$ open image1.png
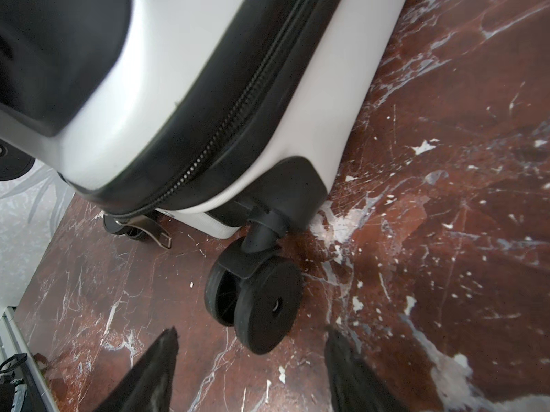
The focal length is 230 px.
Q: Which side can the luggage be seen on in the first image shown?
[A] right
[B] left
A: B
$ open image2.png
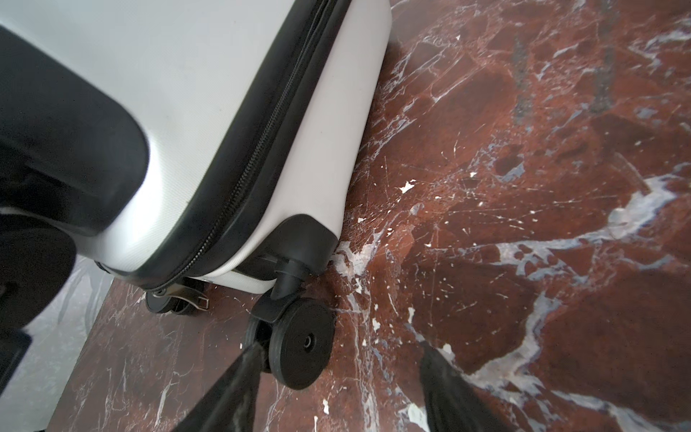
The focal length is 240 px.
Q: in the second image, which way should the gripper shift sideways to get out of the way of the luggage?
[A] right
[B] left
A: A
